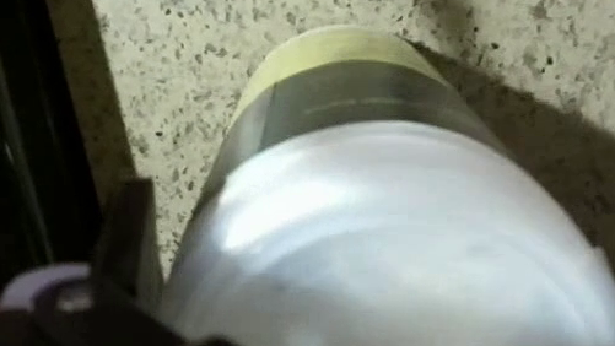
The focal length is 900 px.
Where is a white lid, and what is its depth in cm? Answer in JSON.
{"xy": [386, 259], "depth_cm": 14.1}
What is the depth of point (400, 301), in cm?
14.0
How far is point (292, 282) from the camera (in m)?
0.141
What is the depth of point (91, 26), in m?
0.359
